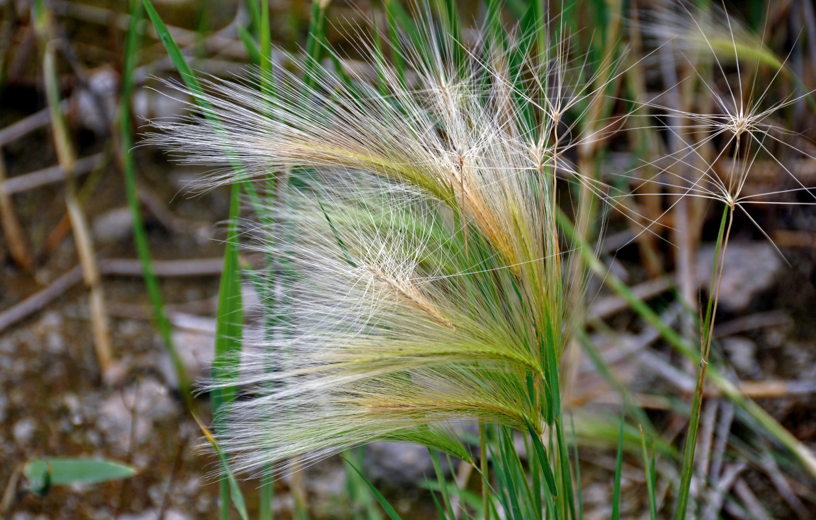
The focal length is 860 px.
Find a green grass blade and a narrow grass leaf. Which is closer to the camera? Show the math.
Green grass blade: pixel (542, 460), depth: about 30.2 cm
Narrow grass leaf: pixel (375, 493), depth: about 33.6 cm
Comparison: 30.2 < 33.6
Answer: green grass blade
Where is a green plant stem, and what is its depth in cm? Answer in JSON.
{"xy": [703, 363], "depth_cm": 30.8}
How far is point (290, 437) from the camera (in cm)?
30.6
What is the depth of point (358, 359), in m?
0.287
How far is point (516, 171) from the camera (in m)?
0.329
